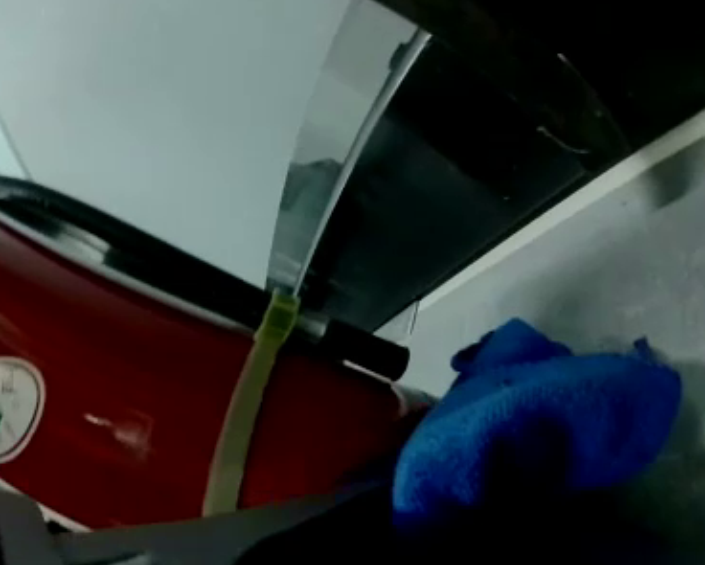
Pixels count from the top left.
Estimate how far from the lens point (x=213, y=194) is. Measure in cm. Answer in JSON. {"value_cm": 38.4}
Estimate how far from the lens point (x=453, y=251) is. Measure in cm. Answer in JSON. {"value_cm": 30.5}
Estimate how far from the lens point (x=399, y=129) is. Measure in cm. Answer in JSON. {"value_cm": 21.5}
Estimate how far from the lens point (x=543, y=313) is. Measure in cm. Answer in JSON. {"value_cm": 17.4}
Estimate how far from the lens point (x=211, y=249) is. Measure in cm. Answer in JSON. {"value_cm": 50.6}
Estimate how far from the lens point (x=357, y=282) is. Measure in cm. Answer in JSON. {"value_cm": 42.7}
